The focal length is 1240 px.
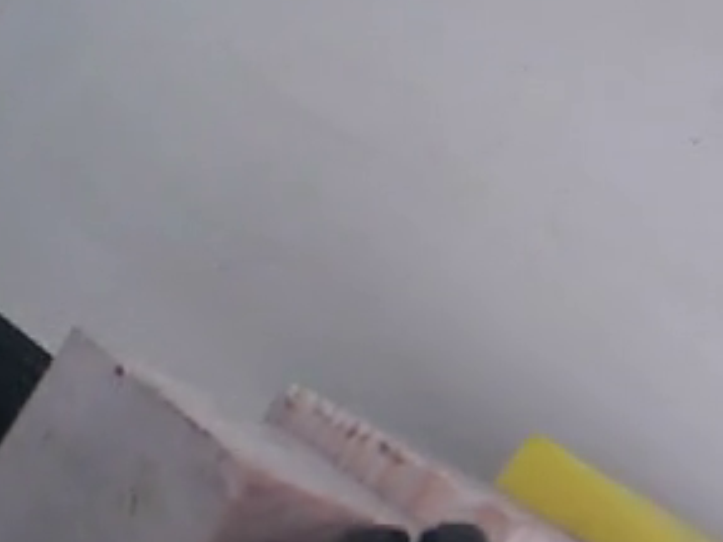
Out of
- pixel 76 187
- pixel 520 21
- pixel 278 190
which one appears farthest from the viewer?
pixel 76 187

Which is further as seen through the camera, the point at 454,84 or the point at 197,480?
the point at 454,84

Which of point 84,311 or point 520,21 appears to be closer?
point 520,21

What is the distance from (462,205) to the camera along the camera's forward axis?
443mm

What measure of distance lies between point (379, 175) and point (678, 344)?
160 mm

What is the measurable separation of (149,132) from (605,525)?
45.5 centimetres

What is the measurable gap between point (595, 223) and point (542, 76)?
72 millimetres

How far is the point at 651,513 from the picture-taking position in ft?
0.636

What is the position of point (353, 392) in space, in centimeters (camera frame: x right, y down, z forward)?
(-0.3, 4.3, 43.7)

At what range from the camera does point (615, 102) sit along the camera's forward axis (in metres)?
0.417

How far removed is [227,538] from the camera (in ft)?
0.369

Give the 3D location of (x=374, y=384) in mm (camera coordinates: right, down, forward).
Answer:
(4, 40, 432)

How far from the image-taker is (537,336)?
394 mm

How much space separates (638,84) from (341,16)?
0.569ft

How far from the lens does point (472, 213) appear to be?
1.437ft

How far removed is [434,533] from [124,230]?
485 millimetres

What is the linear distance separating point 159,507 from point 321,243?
371mm

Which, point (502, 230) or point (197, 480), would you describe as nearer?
point (197, 480)

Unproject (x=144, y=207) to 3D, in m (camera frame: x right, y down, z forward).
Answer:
(-0.100, -0.029, 0.580)

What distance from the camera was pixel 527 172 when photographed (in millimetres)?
428

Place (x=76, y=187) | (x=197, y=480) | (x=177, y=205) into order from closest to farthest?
(x=197, y=480)
(x=177, y=205)
(x=76, y=187)

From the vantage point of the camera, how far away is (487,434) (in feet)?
1.277

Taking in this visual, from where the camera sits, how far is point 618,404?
0.363 metres
